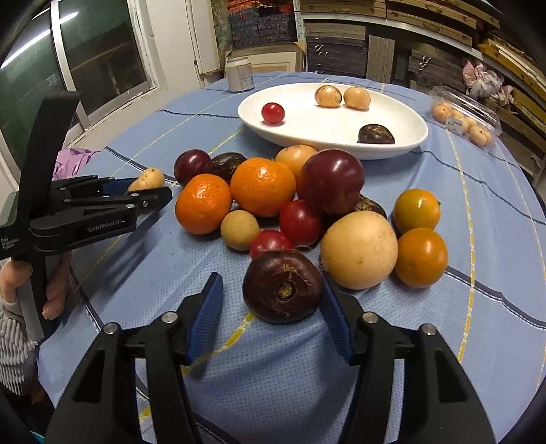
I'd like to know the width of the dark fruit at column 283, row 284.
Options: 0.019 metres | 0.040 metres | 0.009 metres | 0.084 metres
0.040 metres

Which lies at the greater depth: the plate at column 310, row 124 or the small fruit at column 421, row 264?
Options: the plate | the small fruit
the plate

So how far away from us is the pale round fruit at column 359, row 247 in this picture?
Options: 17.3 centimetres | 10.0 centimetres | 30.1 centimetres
10.0 centimetres

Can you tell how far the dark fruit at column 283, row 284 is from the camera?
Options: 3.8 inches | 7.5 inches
3.8 inches

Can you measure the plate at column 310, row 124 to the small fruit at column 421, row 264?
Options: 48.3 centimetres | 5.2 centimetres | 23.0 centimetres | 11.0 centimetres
23.0 centimetres

